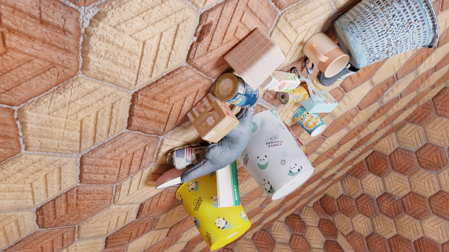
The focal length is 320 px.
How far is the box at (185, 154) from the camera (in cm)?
101.9
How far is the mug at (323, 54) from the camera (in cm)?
90.9
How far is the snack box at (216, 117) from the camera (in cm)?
88.4
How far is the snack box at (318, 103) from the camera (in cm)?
121.3
